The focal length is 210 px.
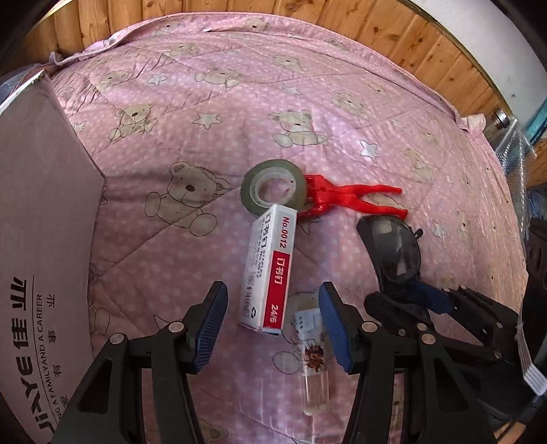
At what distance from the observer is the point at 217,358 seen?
0.11m

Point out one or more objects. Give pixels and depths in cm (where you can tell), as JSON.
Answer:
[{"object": "red plastic pliers", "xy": [345, 198], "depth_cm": 16.7}, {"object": "staple box", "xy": [269, 270], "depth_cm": 10.6}, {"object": "cardboard box", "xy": [43, 239]}, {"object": "small clear vial", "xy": [312, 363]}, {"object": "bed", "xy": [239, 102], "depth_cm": 20.5}]

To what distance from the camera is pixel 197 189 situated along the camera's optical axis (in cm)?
15.6

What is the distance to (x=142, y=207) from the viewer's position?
14.1 cm

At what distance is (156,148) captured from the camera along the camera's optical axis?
163 millimetres

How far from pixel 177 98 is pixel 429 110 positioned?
54.1 centimetres

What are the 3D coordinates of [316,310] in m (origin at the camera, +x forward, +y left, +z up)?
(0.130, -0.029, -0.059)

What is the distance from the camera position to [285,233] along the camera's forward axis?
115 millimetres

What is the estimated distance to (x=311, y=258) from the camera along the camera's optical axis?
0.15m

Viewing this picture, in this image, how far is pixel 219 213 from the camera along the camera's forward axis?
15.2cm

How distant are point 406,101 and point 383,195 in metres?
0.32

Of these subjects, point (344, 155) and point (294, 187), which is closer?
point (294, 187)

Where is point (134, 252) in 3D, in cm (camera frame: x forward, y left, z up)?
(12.7, 10.0, -2.1)

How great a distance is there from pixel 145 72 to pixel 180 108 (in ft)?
0.41

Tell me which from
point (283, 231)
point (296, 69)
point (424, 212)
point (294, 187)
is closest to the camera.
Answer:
point (283, 231)

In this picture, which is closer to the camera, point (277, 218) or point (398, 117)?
point (277, 218)

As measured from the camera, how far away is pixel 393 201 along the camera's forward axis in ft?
0.64

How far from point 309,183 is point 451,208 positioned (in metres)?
0.23
